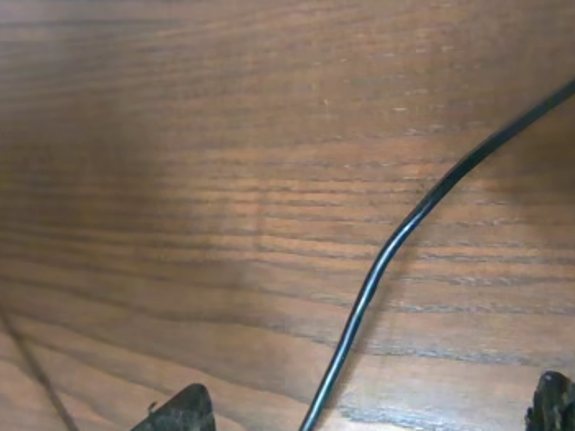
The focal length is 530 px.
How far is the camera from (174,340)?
24.4 centimetres

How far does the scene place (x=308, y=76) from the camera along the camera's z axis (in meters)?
0.23

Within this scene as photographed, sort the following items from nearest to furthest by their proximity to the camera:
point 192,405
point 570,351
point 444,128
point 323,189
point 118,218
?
1. point 192,405
2. point 570,351
3. point 444,128
4. point 323,189
5. point 118,218

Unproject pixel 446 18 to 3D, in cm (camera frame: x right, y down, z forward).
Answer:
(6.2, -7.6, 20.2)

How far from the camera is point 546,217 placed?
0.18m

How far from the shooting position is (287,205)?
8.85 inches

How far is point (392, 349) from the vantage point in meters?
0.20

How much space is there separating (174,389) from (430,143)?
153mm

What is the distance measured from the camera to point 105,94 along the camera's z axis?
0.28 metres

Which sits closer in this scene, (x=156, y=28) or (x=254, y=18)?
(x=254, y=18)

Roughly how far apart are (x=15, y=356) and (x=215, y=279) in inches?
5.01

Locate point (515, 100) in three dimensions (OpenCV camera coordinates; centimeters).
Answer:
(8.3, -4.2, 18.6)

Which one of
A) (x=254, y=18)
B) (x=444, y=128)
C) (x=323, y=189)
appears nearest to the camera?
(x=444, y=128)

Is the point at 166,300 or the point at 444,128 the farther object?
the point at 166,300

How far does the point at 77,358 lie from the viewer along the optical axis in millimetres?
269

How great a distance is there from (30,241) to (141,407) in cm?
10.9

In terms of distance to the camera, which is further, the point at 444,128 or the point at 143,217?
the point at 143,217

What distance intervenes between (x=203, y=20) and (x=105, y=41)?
5.9cm

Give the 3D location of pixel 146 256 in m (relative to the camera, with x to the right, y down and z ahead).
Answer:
(-0.064, 0.019, 0.257)

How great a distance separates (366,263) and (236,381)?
0.249 ft

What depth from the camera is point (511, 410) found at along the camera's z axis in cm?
17.3

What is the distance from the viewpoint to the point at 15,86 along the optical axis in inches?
12.33

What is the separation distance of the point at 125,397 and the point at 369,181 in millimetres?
151
